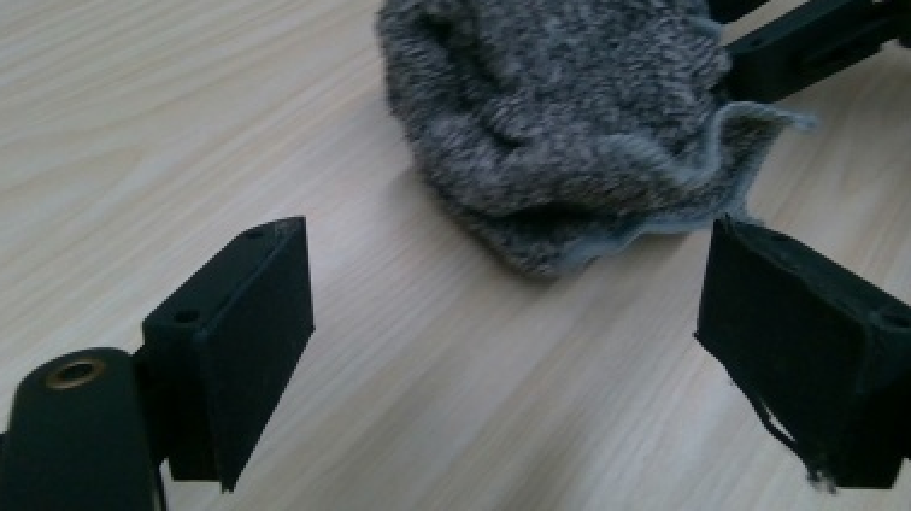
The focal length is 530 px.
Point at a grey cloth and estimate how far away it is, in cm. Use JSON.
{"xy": [586, 148], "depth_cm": 12.9}
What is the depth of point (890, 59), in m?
0.229
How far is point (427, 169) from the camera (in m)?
0.153
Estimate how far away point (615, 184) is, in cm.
13.0
